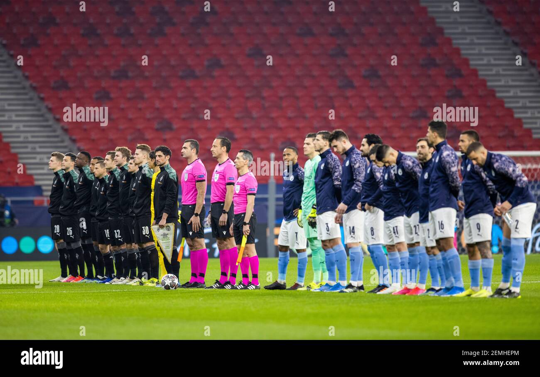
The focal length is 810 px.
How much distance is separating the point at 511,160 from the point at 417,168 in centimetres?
129

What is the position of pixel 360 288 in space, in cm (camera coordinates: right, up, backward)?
(129, -142, -1154)

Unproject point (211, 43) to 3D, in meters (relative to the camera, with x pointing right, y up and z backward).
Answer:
(-2.14, 5.28, -29.56)

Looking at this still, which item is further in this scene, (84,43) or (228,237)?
(84,43)

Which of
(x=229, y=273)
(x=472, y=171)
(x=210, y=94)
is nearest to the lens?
(x=472, y=171)

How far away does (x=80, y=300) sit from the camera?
35.5 feet

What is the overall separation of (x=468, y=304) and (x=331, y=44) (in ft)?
70.9

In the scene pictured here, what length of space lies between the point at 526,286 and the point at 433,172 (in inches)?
113

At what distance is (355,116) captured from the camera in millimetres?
27719

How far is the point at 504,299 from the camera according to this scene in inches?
385

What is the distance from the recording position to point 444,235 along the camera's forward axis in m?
10.3

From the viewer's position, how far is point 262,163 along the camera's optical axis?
2527 centimetres

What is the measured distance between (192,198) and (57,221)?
395 centimetres

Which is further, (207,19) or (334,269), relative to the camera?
(207,19)

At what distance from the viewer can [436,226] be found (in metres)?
10.4

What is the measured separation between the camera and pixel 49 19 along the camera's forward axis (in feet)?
96.7

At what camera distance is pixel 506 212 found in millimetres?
10117

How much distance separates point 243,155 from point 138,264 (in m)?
3.03

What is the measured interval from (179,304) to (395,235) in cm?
323

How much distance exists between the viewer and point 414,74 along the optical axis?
29.2 meters

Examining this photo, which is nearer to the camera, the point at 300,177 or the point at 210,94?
the point at 300,177

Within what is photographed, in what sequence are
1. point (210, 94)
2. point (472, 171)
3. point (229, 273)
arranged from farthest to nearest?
point (210, 94) → point (229, 273) → point (472, 171)

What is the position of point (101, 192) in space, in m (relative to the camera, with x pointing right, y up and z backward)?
(-3.03, -0.07, -14.63)
